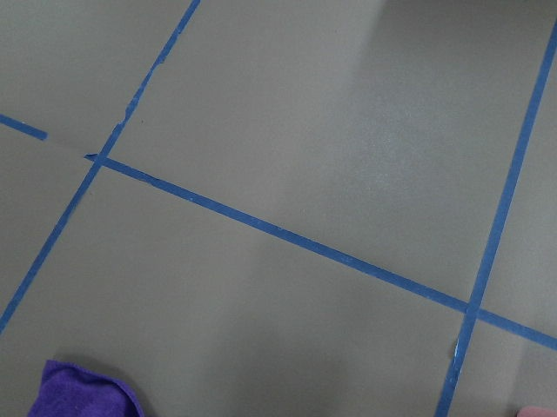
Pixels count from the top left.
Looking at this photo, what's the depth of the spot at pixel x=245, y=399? 357 millimeters
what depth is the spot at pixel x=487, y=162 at 406 millimeters
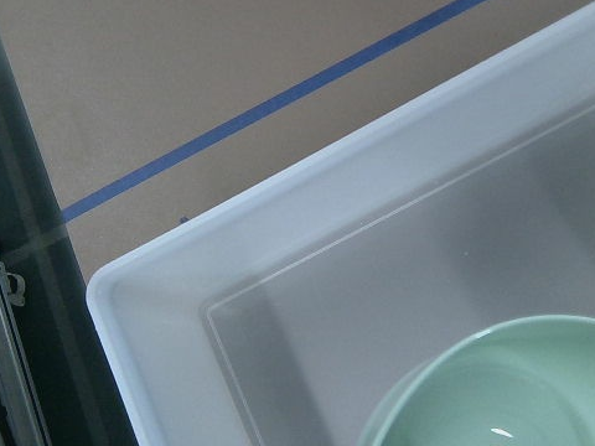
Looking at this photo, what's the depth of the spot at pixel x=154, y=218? 382 millimeters
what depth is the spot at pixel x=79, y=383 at 1277 millimeters
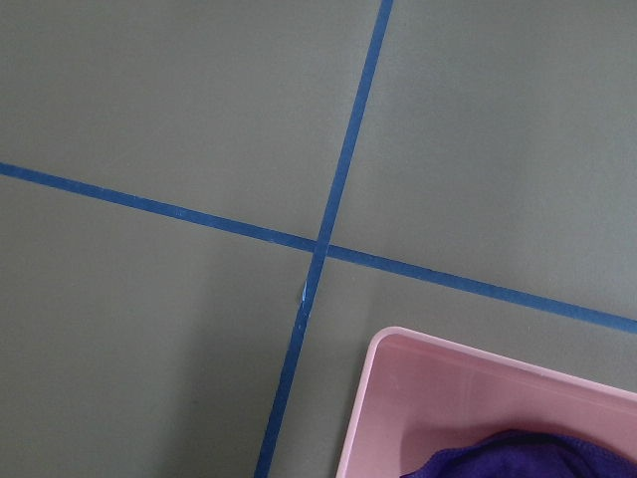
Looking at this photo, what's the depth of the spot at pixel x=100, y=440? 353 millimeters
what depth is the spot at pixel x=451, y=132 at 388 millimeters
